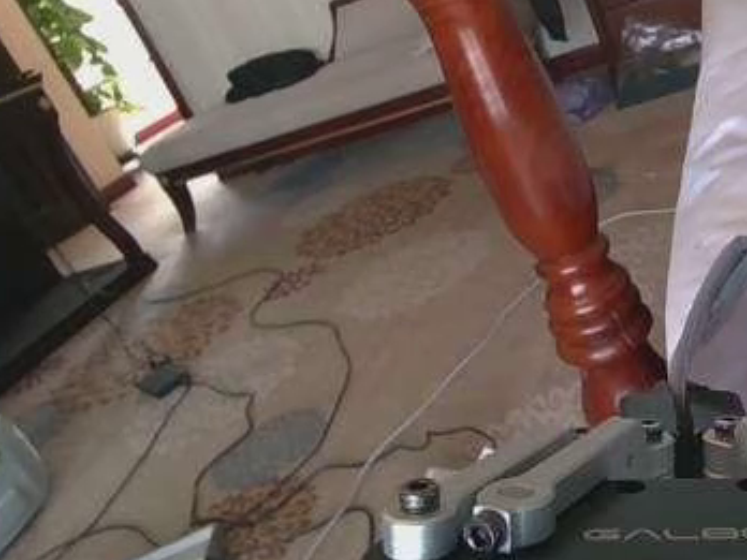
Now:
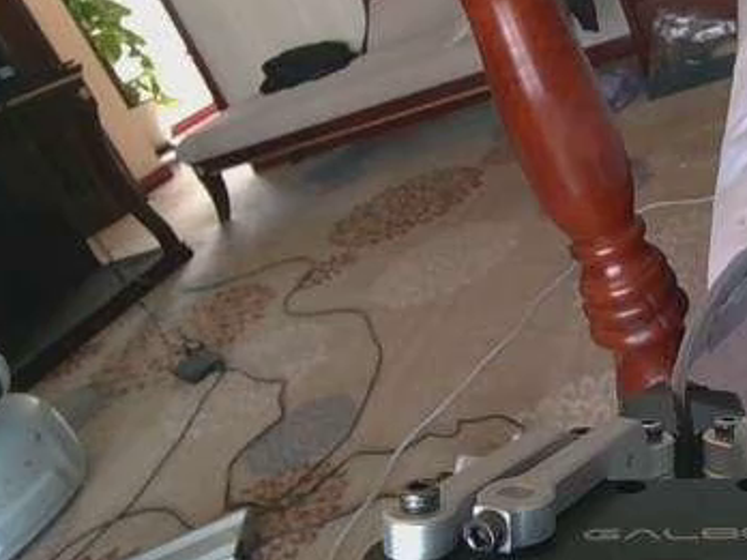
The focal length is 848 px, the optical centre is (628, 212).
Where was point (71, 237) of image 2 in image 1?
[32, 248]
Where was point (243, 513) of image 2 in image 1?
[211, 530]
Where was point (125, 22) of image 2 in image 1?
[86, 28]
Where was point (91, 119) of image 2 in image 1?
[51, 129]
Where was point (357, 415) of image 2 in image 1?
[325, 428]
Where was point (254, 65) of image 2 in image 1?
[219, 73]
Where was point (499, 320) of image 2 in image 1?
[468, 331]
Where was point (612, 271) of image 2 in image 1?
[577, 289]
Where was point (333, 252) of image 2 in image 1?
[301, 262]
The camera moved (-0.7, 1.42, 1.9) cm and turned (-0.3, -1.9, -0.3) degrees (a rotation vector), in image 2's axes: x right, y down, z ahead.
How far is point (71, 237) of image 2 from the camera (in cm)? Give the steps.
Same point in image 1: (32, 248)
Lens distortion: too large to triangulate
Estimated depth: about 317.2 cm
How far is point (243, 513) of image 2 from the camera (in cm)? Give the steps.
Same point in image 1: (211, 530)
Lens distortion: small
With the camera's turn undone = (211, 530) rotated by (0.3, 1.9, 0.3) degrees = (245, 518)
Shift in y = 518 - 513 = 5 px, too small to triangulate
Estimated depth: about 150.2 cm
